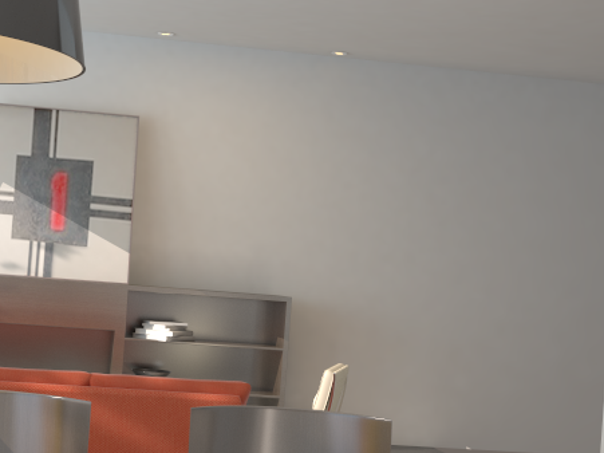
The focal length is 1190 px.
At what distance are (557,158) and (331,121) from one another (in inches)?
77.7

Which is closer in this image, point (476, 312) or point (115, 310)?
point (115, 310)

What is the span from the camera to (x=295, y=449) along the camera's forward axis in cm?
283

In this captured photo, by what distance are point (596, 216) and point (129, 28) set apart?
13.9ft

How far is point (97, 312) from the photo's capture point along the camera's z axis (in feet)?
28.5

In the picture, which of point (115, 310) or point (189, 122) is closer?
point (115, 310)

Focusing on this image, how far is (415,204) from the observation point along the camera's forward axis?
994 cm

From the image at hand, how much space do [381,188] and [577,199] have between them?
1.71 metres

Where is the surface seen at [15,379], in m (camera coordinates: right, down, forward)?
(-1.13, 0.60, 4.59)

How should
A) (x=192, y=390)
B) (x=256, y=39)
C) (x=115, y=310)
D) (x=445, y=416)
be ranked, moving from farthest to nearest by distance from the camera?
(x=445, y=416)
(x=256, y=39)
(x=115, y=310)
(x=192, y=390)

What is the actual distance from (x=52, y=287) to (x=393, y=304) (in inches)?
113

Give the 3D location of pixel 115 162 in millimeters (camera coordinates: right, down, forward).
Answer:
(-1458, -498, 9239)

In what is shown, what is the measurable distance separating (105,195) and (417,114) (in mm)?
2692

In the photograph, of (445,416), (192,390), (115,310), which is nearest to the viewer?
(192,390)

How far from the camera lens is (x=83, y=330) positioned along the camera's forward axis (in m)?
8.68

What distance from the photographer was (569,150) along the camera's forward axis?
33.6 feet

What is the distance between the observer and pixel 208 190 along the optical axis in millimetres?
9583

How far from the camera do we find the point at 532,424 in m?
10.1

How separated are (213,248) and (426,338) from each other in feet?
6.33

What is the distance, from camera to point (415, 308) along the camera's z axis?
992cm

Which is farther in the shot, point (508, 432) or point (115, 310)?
point (508, 432)

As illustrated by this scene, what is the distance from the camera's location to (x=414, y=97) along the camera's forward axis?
32.7 ft

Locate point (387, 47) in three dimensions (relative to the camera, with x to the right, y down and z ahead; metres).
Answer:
(0.66, -1.38, 9.34)
